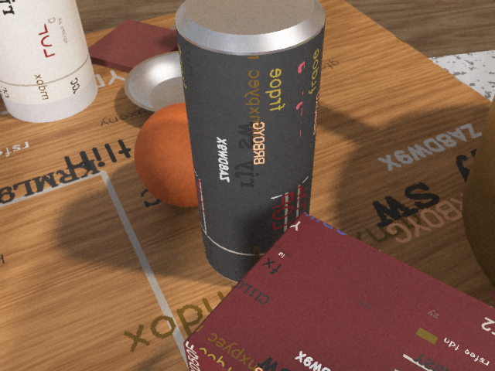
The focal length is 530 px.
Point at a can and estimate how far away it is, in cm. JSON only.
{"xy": [250, 119], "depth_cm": 18.8}
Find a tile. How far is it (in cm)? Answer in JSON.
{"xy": [132, 45], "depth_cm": 42.2}
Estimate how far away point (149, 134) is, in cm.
26.9
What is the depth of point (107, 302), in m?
0.257
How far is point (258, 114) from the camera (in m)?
0.186
